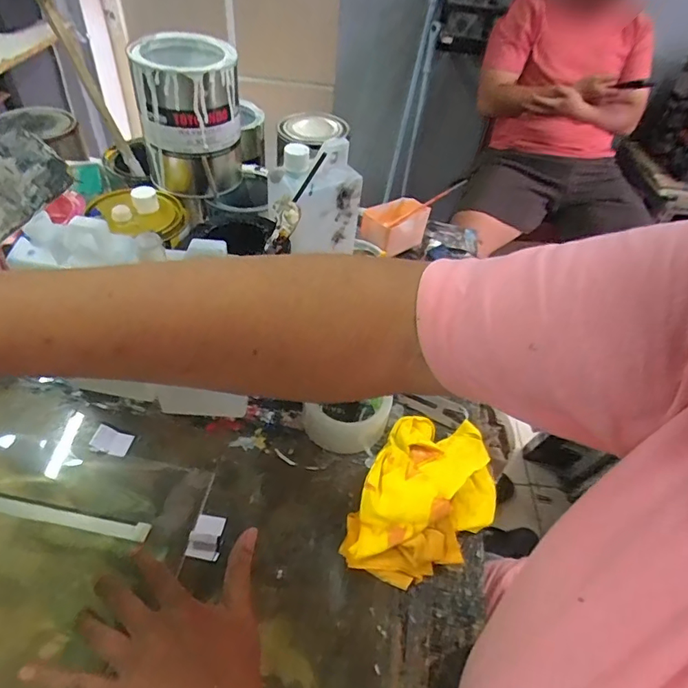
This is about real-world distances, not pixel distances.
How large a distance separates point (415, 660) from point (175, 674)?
0.196m

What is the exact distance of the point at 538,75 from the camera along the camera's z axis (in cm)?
154.7

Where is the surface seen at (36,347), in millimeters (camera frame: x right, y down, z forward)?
(-119, 1, 186)

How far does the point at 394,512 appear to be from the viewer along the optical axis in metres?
0.451

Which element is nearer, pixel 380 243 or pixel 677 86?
pixel 380 243

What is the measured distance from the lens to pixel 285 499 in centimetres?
49.5

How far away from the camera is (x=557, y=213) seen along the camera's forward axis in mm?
1586

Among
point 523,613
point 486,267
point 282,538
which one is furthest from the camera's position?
point 282,538

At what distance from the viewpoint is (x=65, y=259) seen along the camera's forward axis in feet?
1.375

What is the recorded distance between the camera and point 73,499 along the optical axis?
574 mm

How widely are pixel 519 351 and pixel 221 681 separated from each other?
0.307m

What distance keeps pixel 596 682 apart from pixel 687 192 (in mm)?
2042

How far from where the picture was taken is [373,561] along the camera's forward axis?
0.446 m

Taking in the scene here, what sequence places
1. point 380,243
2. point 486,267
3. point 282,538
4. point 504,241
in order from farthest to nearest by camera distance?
point 504,241, point 380,243, point 282,538, point 486,267

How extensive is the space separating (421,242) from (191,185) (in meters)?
0.394

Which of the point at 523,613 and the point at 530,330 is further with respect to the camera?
the point at 523,613

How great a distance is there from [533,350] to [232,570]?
1.057 feet

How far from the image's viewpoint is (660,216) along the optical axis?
5.711 feet

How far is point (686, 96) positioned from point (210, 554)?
235.8 cm

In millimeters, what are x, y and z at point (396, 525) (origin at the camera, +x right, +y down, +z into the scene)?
(49, 170, 449)

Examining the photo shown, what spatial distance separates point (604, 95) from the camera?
5.239ft

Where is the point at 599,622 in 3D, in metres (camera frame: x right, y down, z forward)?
(0.127, 0.139, 0.239)

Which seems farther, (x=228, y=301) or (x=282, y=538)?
(x=282, y=538)
